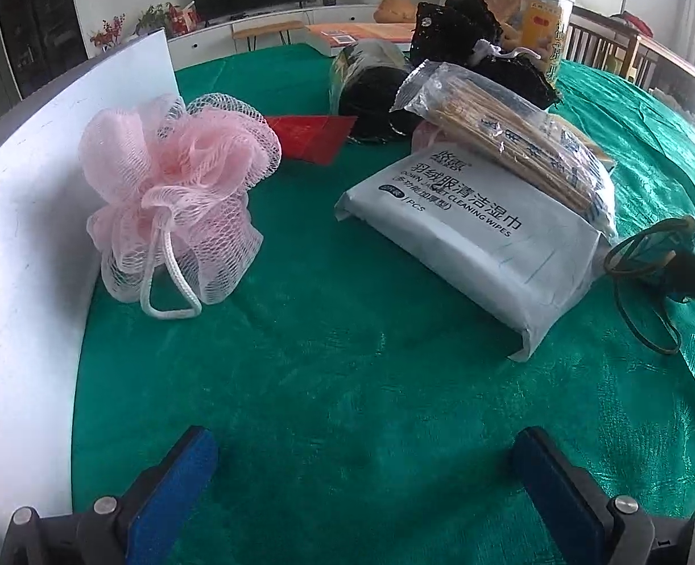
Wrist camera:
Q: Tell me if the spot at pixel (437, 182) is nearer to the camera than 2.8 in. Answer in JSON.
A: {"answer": false}
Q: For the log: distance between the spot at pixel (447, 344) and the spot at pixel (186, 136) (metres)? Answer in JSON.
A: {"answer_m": 0.13}
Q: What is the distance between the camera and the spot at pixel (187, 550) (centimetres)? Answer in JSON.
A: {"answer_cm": 8}
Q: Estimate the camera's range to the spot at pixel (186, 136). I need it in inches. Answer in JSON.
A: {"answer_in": 4}
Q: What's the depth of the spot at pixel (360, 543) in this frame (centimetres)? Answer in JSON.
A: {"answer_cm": 8}
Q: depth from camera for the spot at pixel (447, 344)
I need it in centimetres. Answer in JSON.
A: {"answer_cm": 13}
